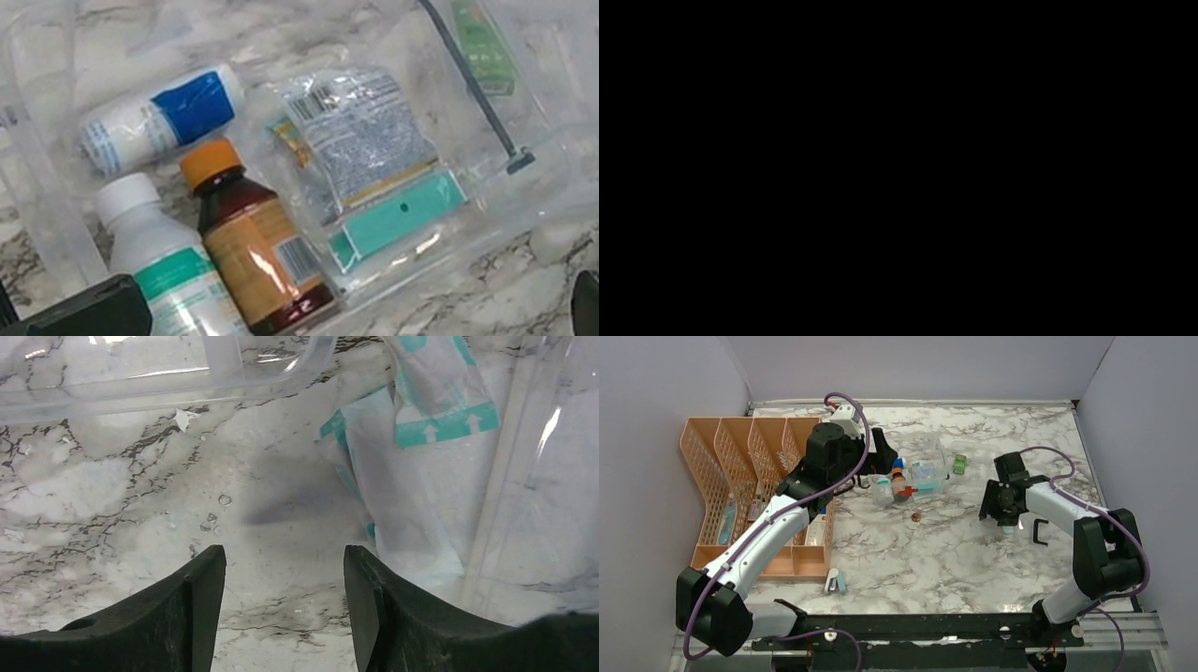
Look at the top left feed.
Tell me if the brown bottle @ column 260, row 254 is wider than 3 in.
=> No.
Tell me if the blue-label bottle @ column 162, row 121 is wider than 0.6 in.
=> Yes.
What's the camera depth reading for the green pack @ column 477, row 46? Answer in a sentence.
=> I'd estimate 14.6 in.
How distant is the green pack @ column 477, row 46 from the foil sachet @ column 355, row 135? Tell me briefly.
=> Roughly 3.1 in in a straight line.
